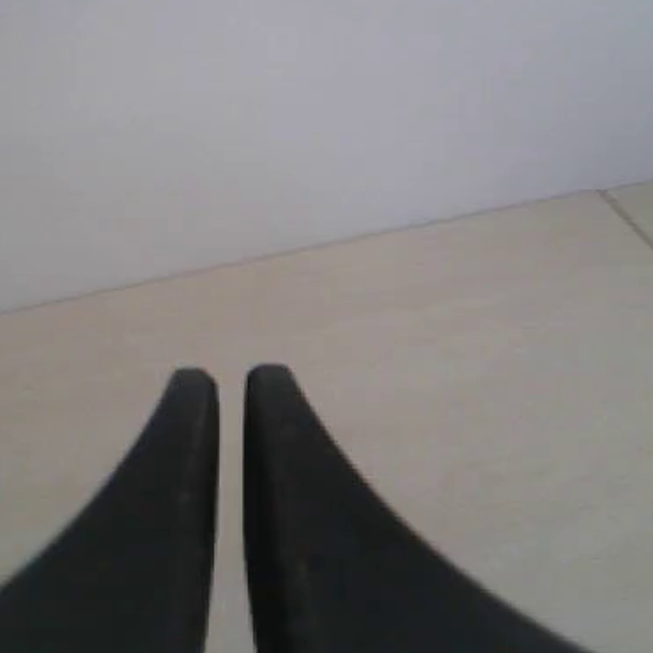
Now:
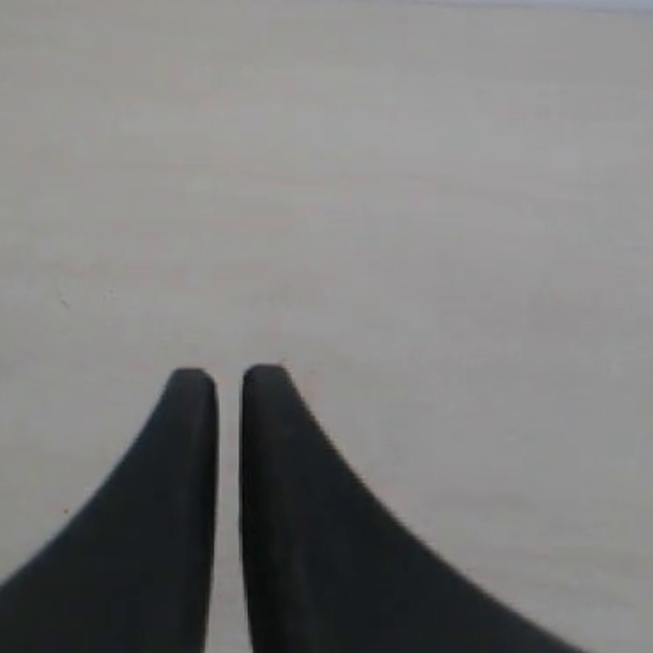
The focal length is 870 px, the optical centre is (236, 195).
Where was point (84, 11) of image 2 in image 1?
[44, 337]
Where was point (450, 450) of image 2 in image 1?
out of view
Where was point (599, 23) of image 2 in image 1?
[432, 242]
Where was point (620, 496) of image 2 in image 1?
out of view
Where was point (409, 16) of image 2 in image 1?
[293, 273]
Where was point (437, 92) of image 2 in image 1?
[326, 347]
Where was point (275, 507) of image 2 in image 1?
on the gripper
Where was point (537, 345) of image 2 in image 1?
hidden
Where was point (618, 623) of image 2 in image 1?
out of view
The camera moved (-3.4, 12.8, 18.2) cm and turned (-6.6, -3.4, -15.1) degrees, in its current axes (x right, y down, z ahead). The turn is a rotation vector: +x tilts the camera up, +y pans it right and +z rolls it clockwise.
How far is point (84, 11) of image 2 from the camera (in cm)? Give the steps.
In image 1: (44, 337)
Lens distortion: small
With the camera's turn undone = (44, 337) rotated by (6.6, 3.4, 15.1) degrees = (82, 189)
Shift in y = 189 - 11 = 178 px
Pixels from centre = 189 - 195 = -6 px
Depth = (focal length · move down - pixels from centre · move ahead) / shift = (870 · 12.8 - (-6) · 18.2) / 178 = (11136 - (-109.2)) / 178 = 11245.2 / 178 = 63.2 cm
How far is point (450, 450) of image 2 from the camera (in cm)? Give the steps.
In image 1: out of view, so can't triangulate
Estimated depth ≈ 32.6 cm
